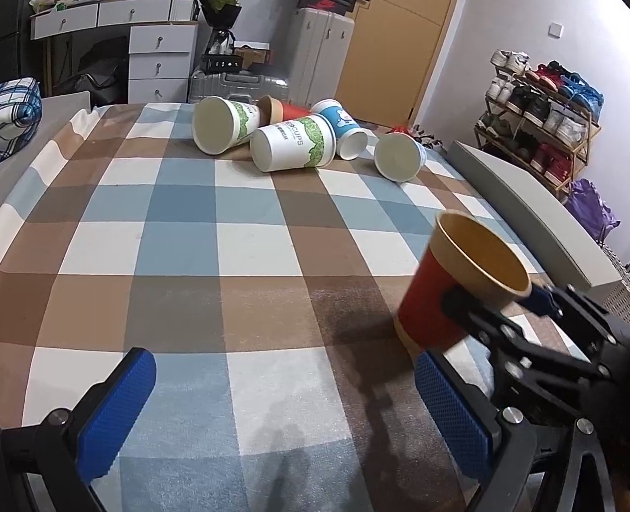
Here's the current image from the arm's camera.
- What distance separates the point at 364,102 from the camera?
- Around 211.5 centimetres
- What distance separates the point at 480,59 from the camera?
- Around 162.1 centimetres
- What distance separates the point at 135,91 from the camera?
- Around 125.3 centimetres
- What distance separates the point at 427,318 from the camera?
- Around 18.2 centimetres
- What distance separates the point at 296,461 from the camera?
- Around 13.4 centimetres
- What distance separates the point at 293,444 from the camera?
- Around 14.1 centimetres
